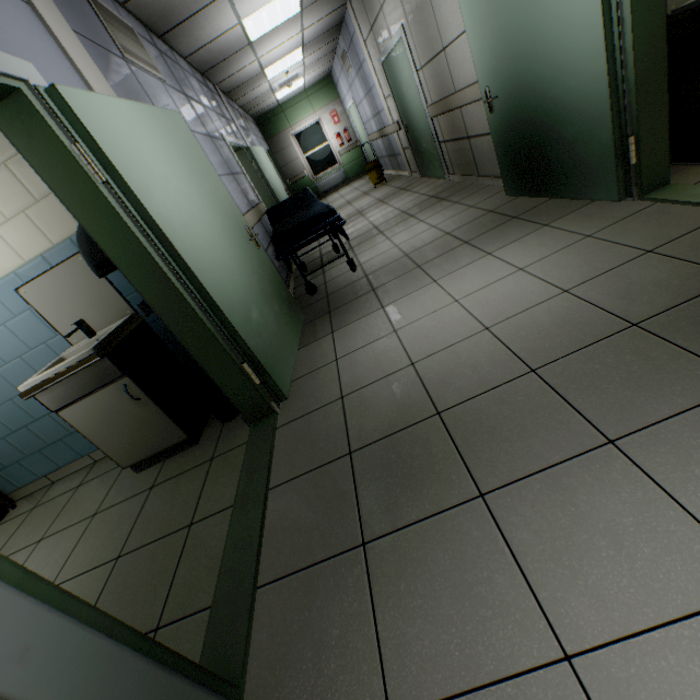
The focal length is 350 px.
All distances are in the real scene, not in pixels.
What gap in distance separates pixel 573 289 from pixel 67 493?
418 centimetres

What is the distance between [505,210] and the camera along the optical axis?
3.60 m

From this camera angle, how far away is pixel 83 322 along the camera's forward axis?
2.50 meters

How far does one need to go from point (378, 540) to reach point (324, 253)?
5.11m

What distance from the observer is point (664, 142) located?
235cm

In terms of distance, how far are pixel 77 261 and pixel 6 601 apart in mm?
2403

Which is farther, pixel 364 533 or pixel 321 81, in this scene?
pixel 321 81

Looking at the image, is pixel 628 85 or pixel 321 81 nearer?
pixel 628 85

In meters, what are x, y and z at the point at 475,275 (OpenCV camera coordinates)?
(0.99, -0.59, 2.78)

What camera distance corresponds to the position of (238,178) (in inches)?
198

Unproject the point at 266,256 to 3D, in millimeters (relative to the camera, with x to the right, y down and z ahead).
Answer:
(-805, -900, 3369)

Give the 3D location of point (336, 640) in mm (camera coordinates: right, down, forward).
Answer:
(-45, 966, 1164)

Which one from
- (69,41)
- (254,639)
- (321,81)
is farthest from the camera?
(321,81)

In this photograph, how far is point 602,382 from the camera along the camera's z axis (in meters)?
1.48

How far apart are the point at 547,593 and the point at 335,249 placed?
16.1 ft

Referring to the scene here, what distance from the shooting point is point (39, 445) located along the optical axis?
314cm

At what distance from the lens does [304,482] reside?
1812 mm

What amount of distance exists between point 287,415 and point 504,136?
3.31 meters

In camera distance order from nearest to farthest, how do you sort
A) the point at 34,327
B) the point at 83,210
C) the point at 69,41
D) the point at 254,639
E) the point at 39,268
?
1. the point at 254,639
2. the point at 83,210
3. the point at 69,41
4. the point at 39,268
5. the point at 34,327

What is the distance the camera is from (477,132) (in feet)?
14.2

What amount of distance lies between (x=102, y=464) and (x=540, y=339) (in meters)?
3.67

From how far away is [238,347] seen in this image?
7.49 feet

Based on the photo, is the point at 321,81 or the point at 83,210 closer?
the point at 83,210
